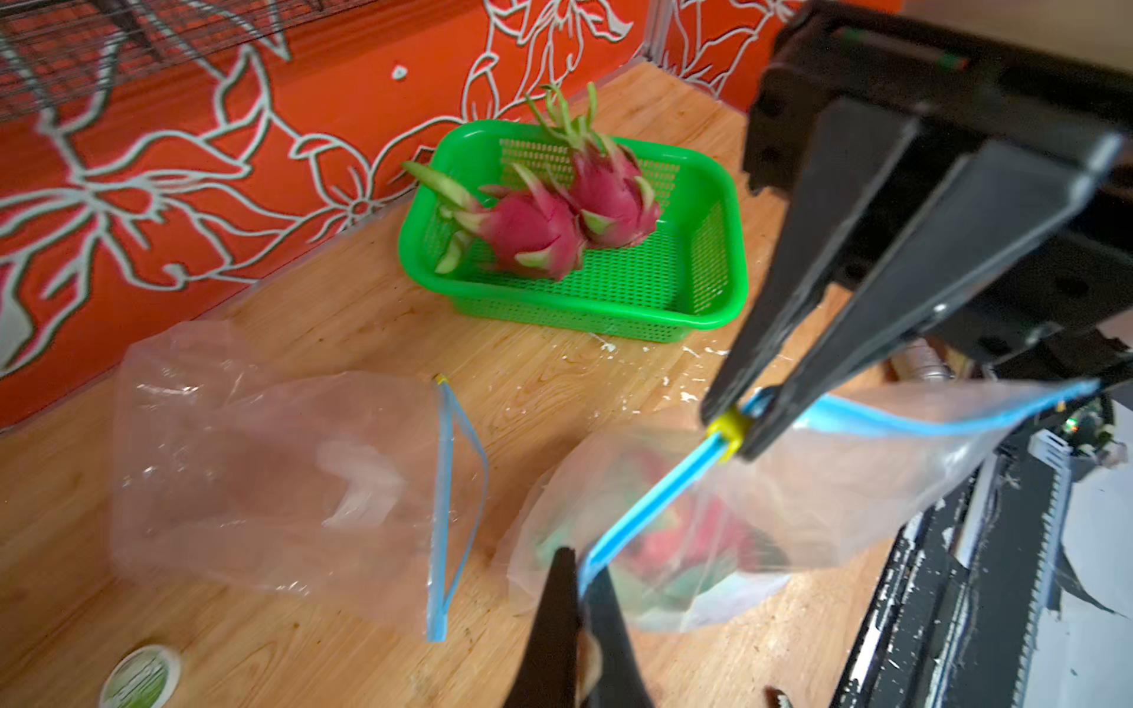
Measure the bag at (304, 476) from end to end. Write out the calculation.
Real size ≈ 36.8 cm
Edge pixels: (115, 437), (480, 513)
Size in pixels = √((480 − 115)² + (513 − 437)²) = 373 px
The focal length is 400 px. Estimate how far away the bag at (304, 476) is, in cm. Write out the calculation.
Distance = focal length × real size / size in pixels = 400 × 36.8 / 373 = 39.5 cm
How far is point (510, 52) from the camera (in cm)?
60.0
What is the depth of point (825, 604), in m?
0.371
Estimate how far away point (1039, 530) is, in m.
0.419
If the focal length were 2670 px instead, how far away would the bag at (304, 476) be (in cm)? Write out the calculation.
Distance = focal length × real size / size in pixels = 2670 × 36.8 / 373 = 263.4 cm
